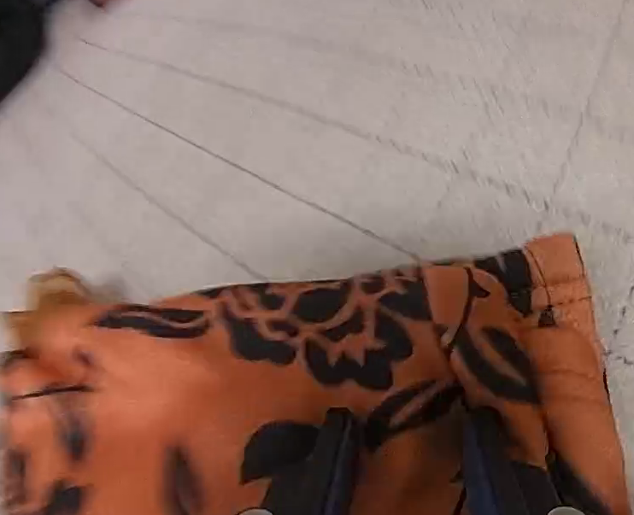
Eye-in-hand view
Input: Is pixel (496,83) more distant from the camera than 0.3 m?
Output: no
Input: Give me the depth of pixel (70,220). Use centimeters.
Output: about 26.8 cm
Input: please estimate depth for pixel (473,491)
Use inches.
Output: about 3.4 in
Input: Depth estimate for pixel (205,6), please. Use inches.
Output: about 11.2 in
